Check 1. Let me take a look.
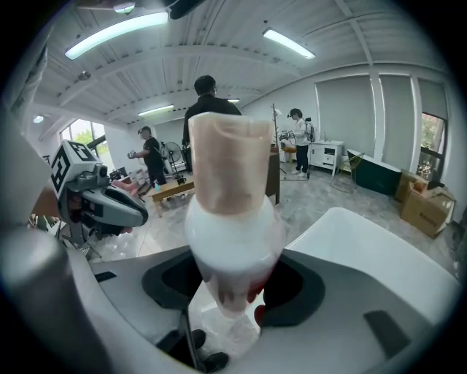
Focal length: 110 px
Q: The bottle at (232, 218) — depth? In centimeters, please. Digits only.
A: 7
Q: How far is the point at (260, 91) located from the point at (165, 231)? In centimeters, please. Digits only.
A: 534
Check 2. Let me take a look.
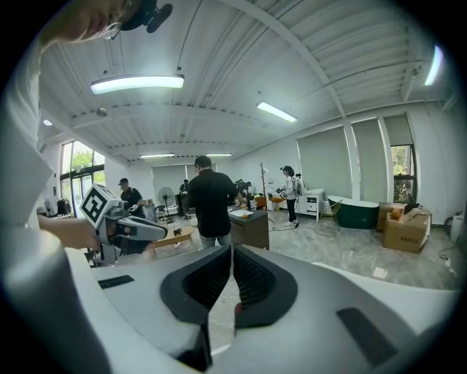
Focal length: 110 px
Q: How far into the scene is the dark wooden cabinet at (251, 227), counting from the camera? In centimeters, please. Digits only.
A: 148
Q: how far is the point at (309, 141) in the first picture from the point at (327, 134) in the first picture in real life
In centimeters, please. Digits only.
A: 124
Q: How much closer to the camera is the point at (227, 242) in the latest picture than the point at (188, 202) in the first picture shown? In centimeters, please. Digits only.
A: 92
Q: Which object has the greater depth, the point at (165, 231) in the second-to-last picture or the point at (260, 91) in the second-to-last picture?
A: point at (260, 91) in the second-to-last picture
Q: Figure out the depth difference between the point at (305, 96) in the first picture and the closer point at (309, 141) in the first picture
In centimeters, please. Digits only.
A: 41
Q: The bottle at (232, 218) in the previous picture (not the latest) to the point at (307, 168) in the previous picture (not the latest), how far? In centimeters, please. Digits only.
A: 297
